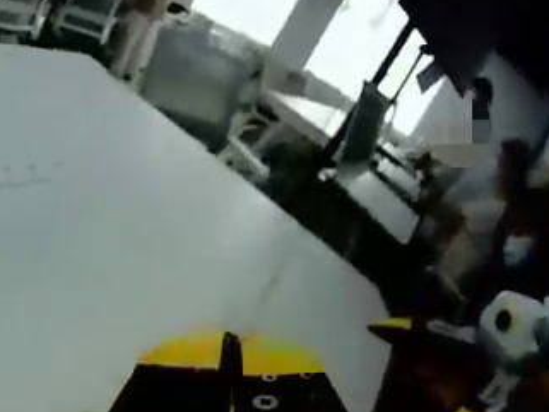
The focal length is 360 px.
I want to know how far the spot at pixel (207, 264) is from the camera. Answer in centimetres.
52.4 centimetres
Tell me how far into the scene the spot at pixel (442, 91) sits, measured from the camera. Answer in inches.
140.6 inches
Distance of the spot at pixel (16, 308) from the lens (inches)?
11.1 inches
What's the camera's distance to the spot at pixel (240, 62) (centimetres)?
146.8 centimetres
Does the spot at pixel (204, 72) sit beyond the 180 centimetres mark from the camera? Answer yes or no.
no
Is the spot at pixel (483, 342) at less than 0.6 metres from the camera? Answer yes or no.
yes
